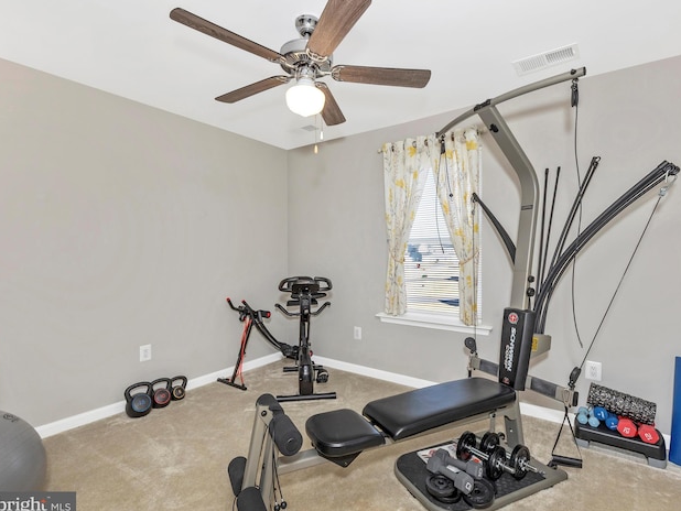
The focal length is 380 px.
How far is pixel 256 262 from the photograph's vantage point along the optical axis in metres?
4.08

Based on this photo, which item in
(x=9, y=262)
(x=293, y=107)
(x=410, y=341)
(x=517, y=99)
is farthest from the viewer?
(x=410, y=341)

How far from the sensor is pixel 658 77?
241 cm

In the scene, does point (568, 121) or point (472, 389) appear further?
point (568, 121)

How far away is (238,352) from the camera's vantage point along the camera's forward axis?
3.87m

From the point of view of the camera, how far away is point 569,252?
242 centimetres

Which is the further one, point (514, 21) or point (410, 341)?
point (410, 341)

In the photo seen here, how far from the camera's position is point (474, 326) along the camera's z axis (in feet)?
10.2

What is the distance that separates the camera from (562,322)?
2765 millimetres

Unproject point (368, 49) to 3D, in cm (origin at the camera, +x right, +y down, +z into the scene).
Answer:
(17, -125, 228)

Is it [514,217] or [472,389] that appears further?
[514,217]

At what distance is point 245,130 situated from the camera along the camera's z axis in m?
3.76

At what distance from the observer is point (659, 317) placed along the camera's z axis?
241 centimetres

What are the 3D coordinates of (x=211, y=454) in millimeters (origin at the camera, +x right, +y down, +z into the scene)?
(-795, 1222, 2325)

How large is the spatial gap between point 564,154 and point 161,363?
362 cm

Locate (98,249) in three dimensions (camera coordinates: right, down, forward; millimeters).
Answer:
(-1820, -46, 2855)

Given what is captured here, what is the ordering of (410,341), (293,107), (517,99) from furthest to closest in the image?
(410,341)
(517,99)
(293,107)

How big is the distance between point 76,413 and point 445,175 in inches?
133

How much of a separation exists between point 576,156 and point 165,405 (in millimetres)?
3654

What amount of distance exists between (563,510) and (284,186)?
12.2ft

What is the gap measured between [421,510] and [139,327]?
2.49 meters

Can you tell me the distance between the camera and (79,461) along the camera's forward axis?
2244mm

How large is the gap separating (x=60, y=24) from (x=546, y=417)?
4.00 metres
